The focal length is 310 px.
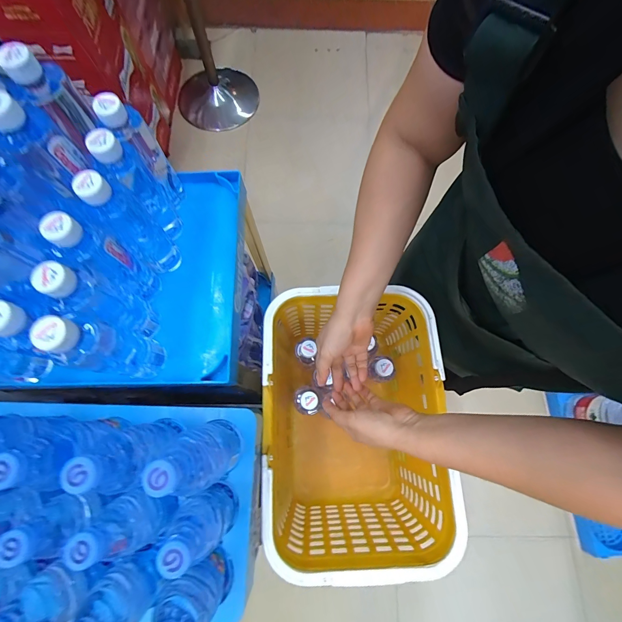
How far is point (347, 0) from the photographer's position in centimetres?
207.7

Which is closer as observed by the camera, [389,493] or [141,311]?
[141,311]

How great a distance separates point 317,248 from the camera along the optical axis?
133.7 centimetres

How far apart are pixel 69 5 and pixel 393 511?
4.597 ft

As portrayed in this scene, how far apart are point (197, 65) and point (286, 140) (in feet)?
1.837

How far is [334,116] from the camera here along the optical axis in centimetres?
172.9

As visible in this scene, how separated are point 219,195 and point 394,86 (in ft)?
5.910

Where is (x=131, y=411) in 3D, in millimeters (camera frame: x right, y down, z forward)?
(-258, 145, 449)

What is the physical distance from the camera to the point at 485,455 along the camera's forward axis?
0.990 ft

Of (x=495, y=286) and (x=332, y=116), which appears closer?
(x=495, y=286)

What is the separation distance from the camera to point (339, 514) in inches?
23.61

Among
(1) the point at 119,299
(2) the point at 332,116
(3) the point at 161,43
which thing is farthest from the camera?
(2) the point at 332,116

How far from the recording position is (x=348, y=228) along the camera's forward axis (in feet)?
4.564

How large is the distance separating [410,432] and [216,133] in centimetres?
164.4

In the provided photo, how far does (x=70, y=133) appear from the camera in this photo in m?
0.345

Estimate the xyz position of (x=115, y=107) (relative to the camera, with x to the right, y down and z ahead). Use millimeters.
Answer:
(-226, -236, 360)

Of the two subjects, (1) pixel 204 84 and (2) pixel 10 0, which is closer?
(2) pixel 10 0

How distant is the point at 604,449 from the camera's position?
249mm

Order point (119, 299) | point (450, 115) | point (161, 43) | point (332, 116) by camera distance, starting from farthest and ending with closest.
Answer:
point (332, 116)
point (161, 43)
point (119, 299)
point (450, 115)

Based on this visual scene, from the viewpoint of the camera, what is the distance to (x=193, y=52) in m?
1.600

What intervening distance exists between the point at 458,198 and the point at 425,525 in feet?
1.753

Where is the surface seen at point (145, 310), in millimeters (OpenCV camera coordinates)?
(-237, 0, 447)

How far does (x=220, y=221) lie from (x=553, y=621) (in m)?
1.876
